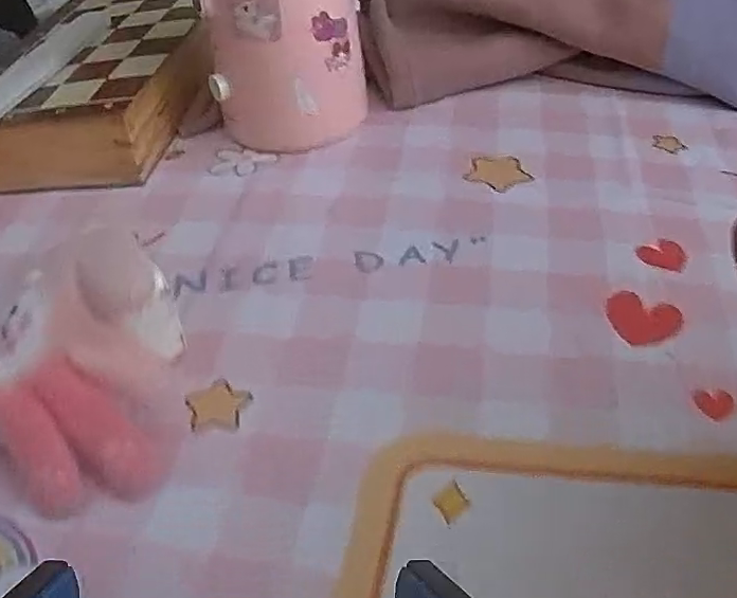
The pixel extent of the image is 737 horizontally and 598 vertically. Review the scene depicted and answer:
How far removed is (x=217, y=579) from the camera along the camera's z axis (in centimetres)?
23.4

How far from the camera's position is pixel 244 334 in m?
0.321

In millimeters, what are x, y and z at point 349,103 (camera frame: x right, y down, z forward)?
(-8, -109, 433)

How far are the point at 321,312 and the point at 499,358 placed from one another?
0.076 m

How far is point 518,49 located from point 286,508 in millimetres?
335

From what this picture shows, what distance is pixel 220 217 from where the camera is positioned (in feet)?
1.280

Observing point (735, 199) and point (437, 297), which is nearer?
point (437, 297)

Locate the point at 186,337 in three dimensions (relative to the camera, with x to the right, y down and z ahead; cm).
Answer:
(-7.5, 1.5, 32.2)

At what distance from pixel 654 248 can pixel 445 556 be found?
188 millimetres

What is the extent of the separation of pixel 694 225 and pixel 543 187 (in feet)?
0.257

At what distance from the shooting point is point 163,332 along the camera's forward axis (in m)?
0.275

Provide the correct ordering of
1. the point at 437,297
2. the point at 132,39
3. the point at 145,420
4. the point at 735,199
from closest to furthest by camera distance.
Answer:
the point at 145,420
the point at 437,297
the point at 735,199
the point at 132,39

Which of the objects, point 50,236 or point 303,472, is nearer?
point 303,472

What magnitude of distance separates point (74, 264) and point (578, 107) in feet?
1.031

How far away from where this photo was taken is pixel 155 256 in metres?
0.369

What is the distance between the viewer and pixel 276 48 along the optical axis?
0.394 m

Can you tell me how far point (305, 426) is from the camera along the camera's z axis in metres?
0.281

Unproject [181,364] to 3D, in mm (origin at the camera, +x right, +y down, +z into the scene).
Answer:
(-74, 26, 310)

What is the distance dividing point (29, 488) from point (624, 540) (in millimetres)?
202

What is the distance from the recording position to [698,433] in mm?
267

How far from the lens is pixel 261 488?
26.1 centimetres

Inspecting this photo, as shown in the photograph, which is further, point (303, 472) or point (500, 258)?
point (500, 258)

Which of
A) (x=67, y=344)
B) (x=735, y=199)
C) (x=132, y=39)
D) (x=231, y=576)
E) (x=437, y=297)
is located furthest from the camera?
(x=132, y=39)
